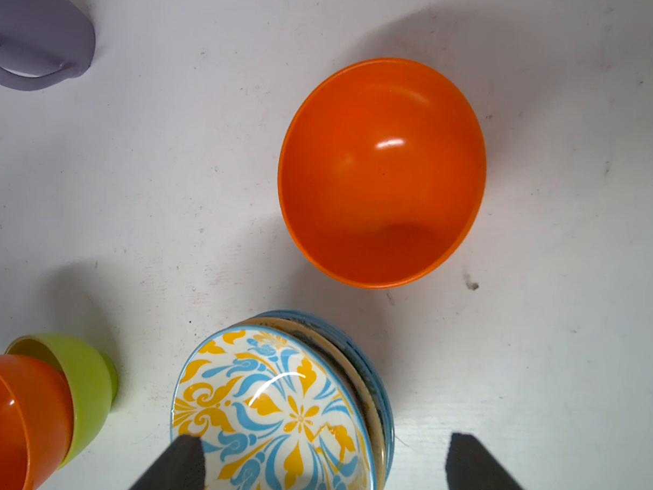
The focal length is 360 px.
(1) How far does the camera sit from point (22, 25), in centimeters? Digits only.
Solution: 28.6
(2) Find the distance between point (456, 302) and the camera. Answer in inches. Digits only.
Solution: 9.1
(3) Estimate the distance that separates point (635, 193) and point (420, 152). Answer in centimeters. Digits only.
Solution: 11.5
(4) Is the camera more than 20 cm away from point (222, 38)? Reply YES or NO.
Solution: YES
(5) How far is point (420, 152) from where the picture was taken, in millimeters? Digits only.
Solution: 224
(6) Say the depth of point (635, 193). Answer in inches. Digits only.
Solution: 7.7
